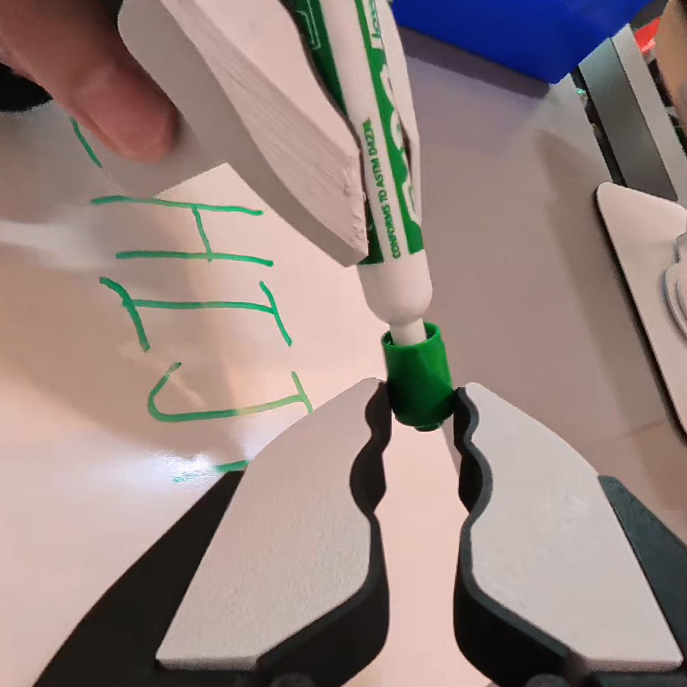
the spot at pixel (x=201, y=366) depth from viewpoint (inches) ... 7.4
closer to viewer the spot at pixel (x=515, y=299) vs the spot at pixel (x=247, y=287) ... spot at pixel (x=247, y=287)
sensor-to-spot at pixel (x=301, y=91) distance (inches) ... 4.0
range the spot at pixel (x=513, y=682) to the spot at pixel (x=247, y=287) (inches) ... 6.9
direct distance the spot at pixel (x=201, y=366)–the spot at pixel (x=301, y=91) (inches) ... 4.4
